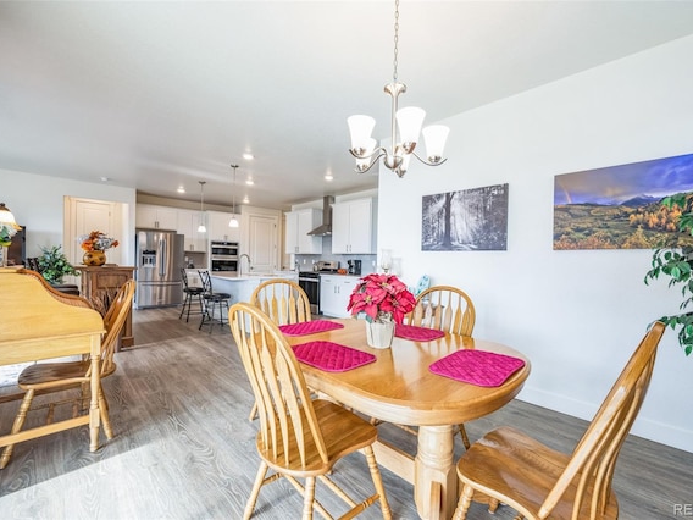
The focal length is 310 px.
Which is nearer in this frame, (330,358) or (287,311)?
(330,358)

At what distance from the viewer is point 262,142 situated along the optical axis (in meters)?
3.87

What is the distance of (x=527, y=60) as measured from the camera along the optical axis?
7.05ft

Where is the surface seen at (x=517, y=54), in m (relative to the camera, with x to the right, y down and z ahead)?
(1.18, -1.41, 2.09)

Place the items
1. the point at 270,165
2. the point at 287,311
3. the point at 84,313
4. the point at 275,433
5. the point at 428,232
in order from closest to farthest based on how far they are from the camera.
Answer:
the point at 275,433 < the point at 84,313 < the point at 287,311 < the point at 428,232 < the point at 270,165

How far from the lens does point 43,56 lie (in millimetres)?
2376

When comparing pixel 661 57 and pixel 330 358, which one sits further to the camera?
pixel 661 57

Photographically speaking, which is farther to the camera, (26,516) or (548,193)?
(548,193)

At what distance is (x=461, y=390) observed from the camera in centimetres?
105

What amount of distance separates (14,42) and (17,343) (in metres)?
2.05

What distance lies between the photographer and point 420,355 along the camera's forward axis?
1426 millimetres

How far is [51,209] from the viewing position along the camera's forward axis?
5.81 metres

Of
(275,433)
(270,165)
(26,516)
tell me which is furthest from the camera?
(270,165)

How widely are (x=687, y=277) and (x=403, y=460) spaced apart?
1.57m

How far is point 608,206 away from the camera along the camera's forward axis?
2.12 metres

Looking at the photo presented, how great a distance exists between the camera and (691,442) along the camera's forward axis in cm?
182

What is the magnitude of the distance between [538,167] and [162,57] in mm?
2952

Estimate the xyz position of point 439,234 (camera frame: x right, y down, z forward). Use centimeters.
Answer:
(94, -25, 309)

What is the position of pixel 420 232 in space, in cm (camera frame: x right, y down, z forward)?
(80, -29, 331)

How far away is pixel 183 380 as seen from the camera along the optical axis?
298 centimetres

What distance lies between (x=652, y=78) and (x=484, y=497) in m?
2.72

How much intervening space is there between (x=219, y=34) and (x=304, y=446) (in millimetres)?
2385

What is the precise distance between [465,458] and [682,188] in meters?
2.15
